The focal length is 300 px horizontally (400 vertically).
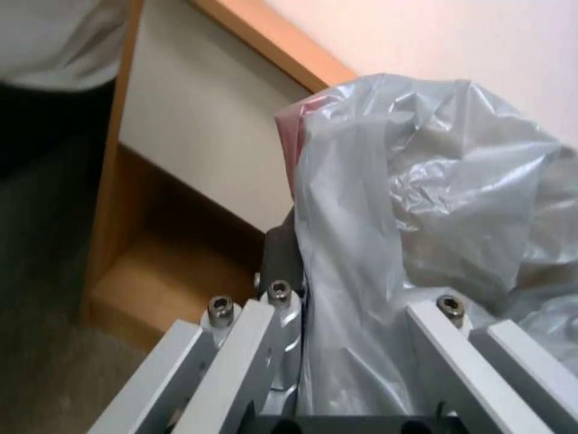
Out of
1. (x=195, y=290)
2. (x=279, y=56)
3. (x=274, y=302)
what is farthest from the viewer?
(x=195, y=290)

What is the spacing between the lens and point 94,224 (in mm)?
401

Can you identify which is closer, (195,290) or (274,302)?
(274,302)

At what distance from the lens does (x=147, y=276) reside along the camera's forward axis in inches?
20.08

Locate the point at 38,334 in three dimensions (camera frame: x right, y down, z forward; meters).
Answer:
(-0.372, 0.128, 0.427)

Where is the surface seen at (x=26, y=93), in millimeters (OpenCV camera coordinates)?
(-265, -94, 290)

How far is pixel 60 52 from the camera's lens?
0.988ft

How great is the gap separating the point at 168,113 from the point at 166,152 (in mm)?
37

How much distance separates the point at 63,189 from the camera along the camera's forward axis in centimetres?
52.4

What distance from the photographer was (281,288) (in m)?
0.10

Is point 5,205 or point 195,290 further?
point 195,290

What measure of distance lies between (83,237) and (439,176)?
0.63 m

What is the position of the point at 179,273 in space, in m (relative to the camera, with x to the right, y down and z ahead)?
(-0.207, 0.078, 0.550)

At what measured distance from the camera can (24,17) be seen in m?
0.25

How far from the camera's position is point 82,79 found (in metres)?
0.34

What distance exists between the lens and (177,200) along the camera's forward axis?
0.67 metres

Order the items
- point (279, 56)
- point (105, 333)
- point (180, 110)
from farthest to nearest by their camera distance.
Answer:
point (105, 333) > point (180, 110) > point (279, 56)

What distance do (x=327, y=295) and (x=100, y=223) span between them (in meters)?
0.40

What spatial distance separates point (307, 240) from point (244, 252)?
58.4 cm

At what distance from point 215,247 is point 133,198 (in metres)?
0.21

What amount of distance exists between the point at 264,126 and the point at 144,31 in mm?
144

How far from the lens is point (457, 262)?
0.387 ft
